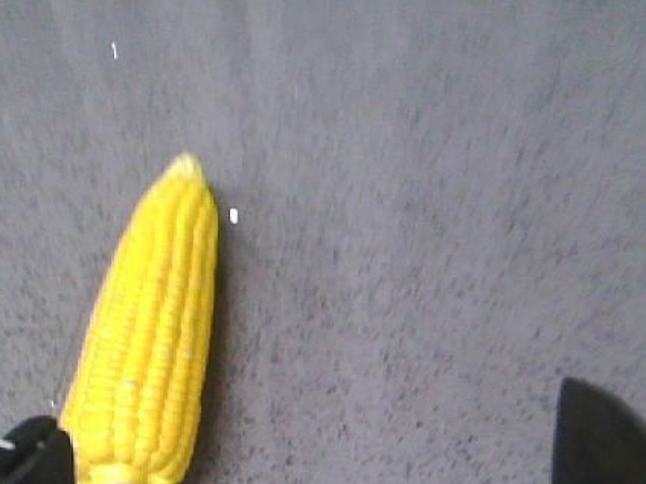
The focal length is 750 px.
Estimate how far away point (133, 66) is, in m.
0.492
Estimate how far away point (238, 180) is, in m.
0.414
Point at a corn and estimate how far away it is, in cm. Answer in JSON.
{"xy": [131, 413], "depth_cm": 26.3}
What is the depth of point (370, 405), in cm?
31.5
